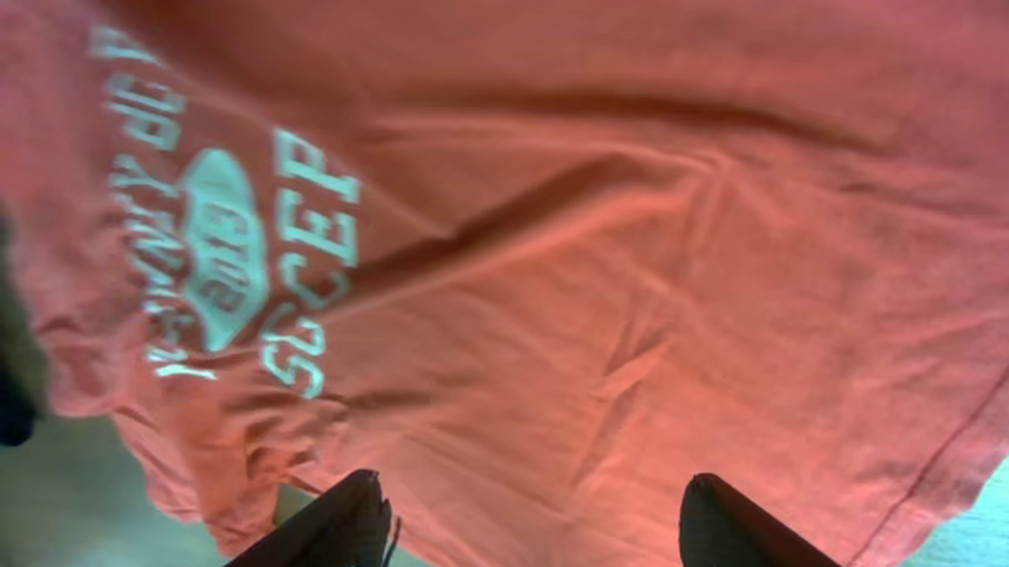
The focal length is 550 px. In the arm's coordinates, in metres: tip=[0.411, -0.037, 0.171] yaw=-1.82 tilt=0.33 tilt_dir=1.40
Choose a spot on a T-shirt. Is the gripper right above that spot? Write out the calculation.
T-shirt: pixel (549, 254)
Spot straight below the gripper: (664, 216)
Offset right in the picture ~ -0.054 m
Offset up in the picture ~ -0.026 m
Picture right, in the arm's axes = (cos(yaw), sin(yaw)) = (cos(-1.82), sin(-1.82)) = (-0.247, -0.969)
Picture up, in the arm's axes = (-sin(yaw), cos(yaw)) = (0.969, -0.247)
Move = offset right * picture right + offset up * picture up = -0.054 * (-0.247, -0.969) + (-0.026) * (0.969, -0.247) = (-0.012, 0.059) m
Goal = tip + move = (0.411, -0.037) + (-0.012, 0.059) = (0.399, 0.022) m
Length of the move = sqrt((-0.012)**2 + 0.059**2) = 0.060 m
Lined up (within 0.02 m)? 0.060 >= 0.02, so no
